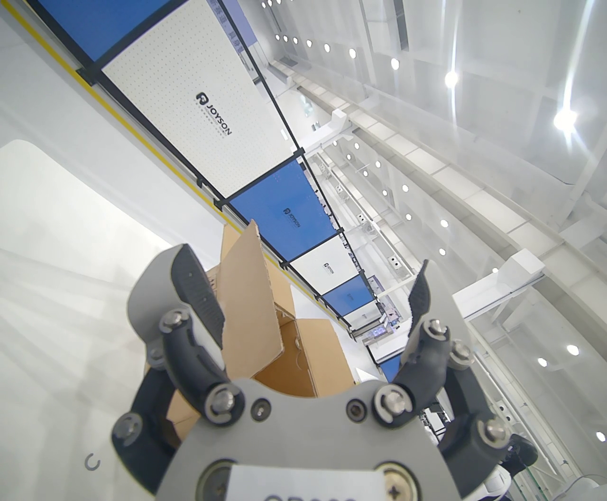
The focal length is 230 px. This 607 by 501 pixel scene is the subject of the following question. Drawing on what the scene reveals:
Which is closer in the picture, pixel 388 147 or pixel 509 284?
pixel 509 284

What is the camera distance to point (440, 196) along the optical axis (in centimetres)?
828.9

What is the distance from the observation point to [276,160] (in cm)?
251.0

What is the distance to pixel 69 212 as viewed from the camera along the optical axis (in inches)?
14.49

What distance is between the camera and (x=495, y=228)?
6.97m

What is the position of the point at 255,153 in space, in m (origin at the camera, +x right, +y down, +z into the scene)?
(-0.569, -1.037, 2.383)

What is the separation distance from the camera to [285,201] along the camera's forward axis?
9.654 feet

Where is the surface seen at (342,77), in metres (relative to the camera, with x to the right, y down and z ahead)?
(1.484, -7.766, 9.826)

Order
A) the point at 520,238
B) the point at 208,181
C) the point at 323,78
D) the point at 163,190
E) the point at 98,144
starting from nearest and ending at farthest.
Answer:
the point at 98,144 → the point at 163,190 → the point at 208,181 → the point at 520,238 → the point at 323,78

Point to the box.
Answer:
[284, 341]

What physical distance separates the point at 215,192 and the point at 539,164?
8667 millimetres

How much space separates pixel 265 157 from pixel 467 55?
7.49 metres

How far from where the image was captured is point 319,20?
8730 millimetres

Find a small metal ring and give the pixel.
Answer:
(91, 462)

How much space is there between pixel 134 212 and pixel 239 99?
1360 millimetres

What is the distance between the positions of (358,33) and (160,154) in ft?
32.16

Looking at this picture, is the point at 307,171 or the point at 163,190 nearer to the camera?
the point at 163,190

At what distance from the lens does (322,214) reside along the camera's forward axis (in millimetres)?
3289

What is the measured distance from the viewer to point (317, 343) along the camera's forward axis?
625 mm
